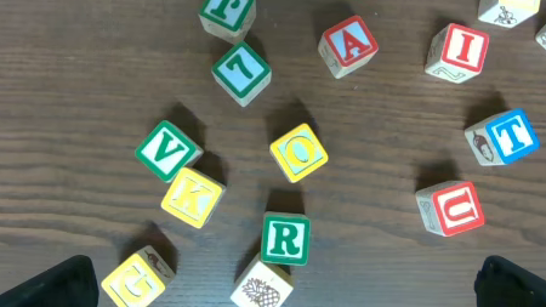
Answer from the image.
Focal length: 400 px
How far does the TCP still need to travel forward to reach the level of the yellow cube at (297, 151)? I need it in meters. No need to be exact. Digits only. 0.16
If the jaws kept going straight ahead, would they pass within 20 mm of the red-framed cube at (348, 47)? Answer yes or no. no
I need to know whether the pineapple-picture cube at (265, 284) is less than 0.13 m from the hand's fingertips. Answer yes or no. no
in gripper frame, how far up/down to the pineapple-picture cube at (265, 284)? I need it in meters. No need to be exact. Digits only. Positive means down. 0.12
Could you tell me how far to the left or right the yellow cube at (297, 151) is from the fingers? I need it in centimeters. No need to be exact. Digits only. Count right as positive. 1
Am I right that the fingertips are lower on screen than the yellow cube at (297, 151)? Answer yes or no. yes
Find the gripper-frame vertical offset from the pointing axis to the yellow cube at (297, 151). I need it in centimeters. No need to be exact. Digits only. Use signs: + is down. 5
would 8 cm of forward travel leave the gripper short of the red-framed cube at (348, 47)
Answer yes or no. yes
